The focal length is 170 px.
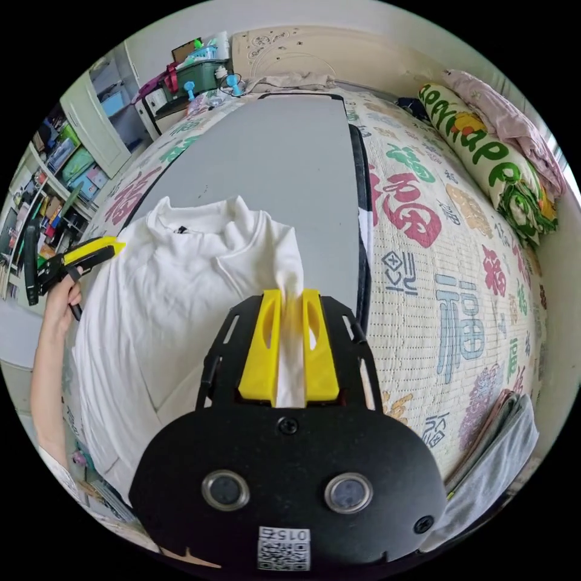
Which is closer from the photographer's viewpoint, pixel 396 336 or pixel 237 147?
pixel 396 336

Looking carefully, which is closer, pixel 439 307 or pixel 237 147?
pixel 439 307

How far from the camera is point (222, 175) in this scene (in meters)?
0.340

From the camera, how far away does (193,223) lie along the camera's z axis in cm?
27.2

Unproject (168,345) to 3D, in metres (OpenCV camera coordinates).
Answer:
(-0.200, 0.080, 0.228)

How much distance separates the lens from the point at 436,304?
25.5 centimetres

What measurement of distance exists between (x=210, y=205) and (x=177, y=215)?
0.074 metres

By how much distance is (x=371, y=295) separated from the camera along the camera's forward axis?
0.257 meters

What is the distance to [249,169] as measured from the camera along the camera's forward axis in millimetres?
338

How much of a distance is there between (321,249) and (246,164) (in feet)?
1.032

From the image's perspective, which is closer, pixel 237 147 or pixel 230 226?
pixel 230 226

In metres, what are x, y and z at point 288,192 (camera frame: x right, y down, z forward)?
(-0.007, -0.206, 0.306)

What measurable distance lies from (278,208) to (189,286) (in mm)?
210

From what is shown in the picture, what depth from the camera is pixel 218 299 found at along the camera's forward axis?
0.806 feet

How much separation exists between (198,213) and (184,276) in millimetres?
121

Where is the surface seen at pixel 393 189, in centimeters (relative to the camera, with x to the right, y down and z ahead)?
(25.1, -26.3, 33.2)

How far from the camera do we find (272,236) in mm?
243

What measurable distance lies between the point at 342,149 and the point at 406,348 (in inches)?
20.15

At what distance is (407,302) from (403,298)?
0.011 m

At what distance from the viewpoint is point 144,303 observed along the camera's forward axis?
0.249 m

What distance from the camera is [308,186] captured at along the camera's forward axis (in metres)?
0.310
